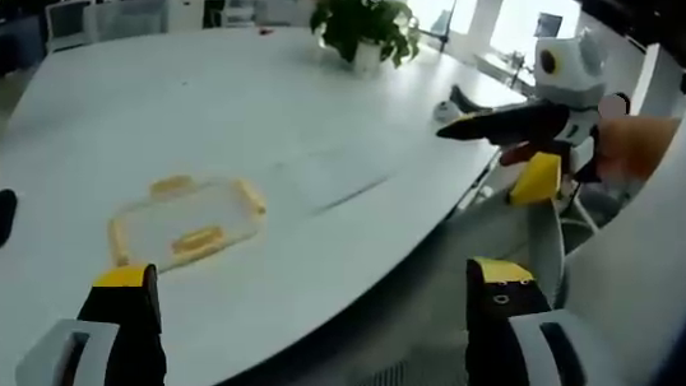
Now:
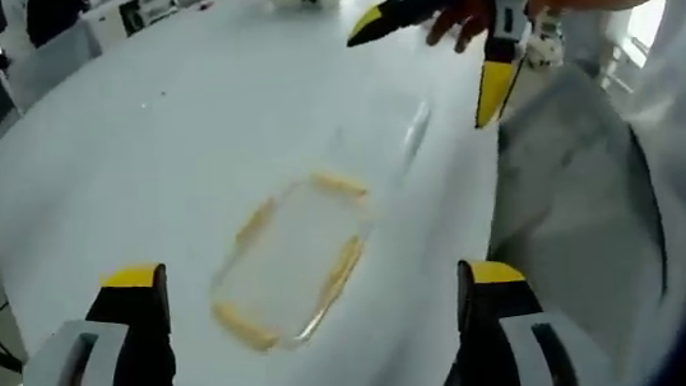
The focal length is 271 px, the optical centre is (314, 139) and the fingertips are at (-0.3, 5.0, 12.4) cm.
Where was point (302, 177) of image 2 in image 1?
[229, 179]
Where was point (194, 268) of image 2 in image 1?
[118, 194]
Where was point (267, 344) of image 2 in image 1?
[121, 260]
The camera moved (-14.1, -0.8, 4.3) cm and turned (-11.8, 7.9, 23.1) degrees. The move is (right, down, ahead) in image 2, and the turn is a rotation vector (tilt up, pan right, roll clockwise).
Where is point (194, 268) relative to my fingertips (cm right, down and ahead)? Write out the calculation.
Same point in image 1: (118, 194)
Lens distortion: too large to triangulate
Depth by eye ≈ 23.7 cm
Right of the camera ≈ -12.4 cm
Down from the camera ≈ 13.3 cm
From the fingertips = (right, down, depth) - fingertips = (-12.4, 13.3, 23.7) - (-0.3, 5.0, 12.4) = (-12.1, 8.3, 11.3) cm
If I closed now, would that point be between the fingertips? no
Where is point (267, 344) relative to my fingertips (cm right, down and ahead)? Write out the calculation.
Same point in image 1: (121, 260)
Lens distortion: too large to triangulate
Depth by eye ≈ 18.4 cm
Right of the camera ≈ -4.1 cm
Down from the camera ≈ 18.0 cm
From the fingertips = (right, down, depth) - fingertips = (-4.1, 18.0, 18.4) - (-0.3, 5.0, 12.4) = (-3.8, 13.0, 6.0) cm
If I closed now, would that point be between the fingertips? no
